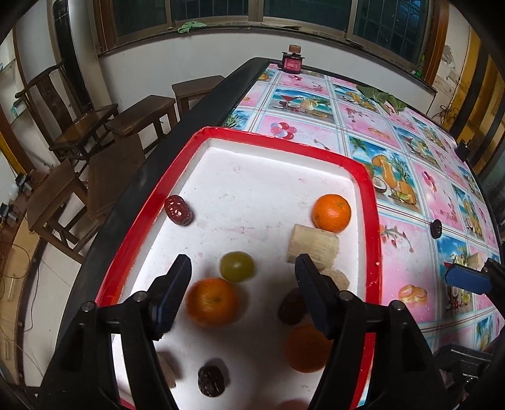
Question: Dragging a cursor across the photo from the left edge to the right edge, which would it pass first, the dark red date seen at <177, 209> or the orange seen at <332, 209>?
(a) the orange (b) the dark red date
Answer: (b) the dark red date

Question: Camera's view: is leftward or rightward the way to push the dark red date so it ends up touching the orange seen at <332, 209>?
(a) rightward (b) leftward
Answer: (a) rightward

